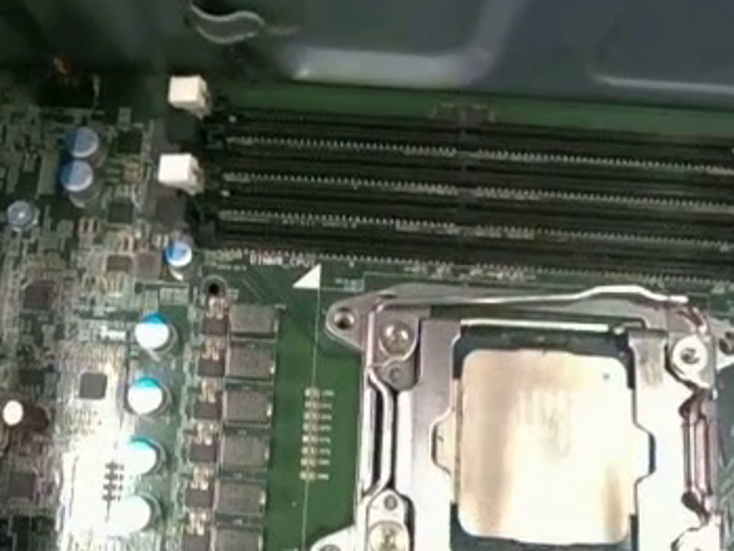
The cpu located at (549, 444) has a depth from the camera of 19.2 cm.
To grasp the cpu located at (549, 444), the gripper must open about 4.5 cm.
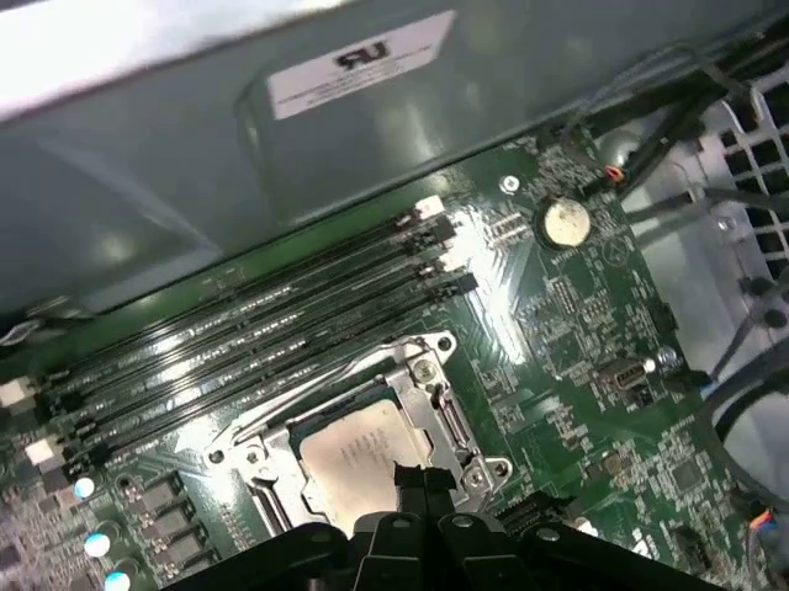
The coin battery located at (566, 221) has a depth from the camera of 19.8 cm.
To grasp the coin battery located at (566, 221), the gripper must open about 2.3 cm.
